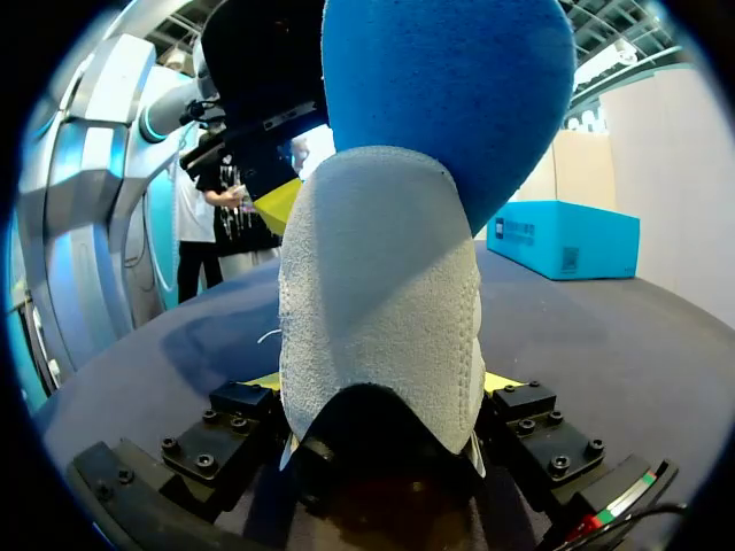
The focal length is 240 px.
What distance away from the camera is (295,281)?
0.215 feet

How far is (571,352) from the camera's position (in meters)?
0.158

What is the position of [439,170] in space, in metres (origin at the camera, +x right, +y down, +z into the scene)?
(0.017, -0.033, 0.066)

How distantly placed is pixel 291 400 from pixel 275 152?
101 mm

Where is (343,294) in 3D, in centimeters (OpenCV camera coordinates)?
(-1.0, 0.3, 6.1)

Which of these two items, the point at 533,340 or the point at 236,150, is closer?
the point at 236,150

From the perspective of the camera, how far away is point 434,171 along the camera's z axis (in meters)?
0.066

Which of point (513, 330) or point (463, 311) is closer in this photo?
point (463, 311)

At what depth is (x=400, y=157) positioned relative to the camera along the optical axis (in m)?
0.065

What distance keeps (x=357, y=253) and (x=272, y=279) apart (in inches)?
16.64

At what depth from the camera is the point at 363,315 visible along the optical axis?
0.060 metres

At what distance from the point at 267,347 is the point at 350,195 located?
186 mm

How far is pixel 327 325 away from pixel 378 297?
0.015 m

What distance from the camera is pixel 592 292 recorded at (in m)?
0.282

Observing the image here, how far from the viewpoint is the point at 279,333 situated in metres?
0.226

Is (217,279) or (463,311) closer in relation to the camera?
(463,311)

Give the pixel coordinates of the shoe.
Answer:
[379, 288]

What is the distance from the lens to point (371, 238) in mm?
62
